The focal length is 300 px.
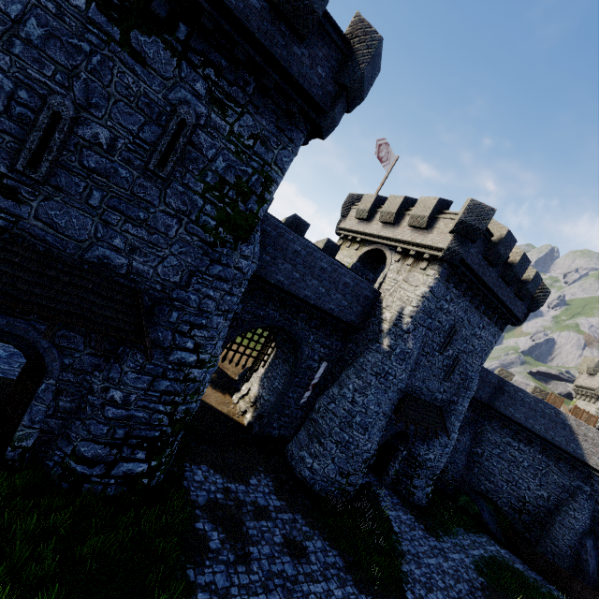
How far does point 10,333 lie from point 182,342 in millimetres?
4896

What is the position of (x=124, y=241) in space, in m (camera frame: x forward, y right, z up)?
(8.73, -5.09, 1.68)

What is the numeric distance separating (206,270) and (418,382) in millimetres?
14542

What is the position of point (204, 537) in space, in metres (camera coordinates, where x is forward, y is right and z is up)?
(10.14, -3.22, -8.06)

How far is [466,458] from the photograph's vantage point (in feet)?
82.7

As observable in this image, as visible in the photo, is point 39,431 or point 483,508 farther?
point 483,508

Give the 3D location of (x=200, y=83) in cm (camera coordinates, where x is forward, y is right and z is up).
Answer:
(838, -276, 603)

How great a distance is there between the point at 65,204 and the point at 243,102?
18.8ft

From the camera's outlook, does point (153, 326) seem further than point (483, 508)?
No

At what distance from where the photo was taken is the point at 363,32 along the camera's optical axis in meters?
9.42

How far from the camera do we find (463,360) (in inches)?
786

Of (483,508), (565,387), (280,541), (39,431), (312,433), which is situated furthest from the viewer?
(565,387)

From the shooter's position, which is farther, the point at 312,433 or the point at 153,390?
the point at 312,433

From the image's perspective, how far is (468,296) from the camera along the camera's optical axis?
17812 mm

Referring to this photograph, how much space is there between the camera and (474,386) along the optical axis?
21.2 m

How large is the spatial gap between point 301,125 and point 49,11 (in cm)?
661

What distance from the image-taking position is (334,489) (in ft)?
51.6

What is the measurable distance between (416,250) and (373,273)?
538 centimetres

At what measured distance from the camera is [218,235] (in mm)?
9914

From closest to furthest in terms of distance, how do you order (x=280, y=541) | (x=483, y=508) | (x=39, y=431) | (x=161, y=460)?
(x=39, y=431)
(x=161, y=460)
(x=280, y=541)
(x=483, y=508)

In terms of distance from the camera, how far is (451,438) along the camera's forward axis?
2077 cm

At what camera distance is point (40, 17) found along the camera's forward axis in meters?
6.62

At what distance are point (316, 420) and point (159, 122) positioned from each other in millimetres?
15593
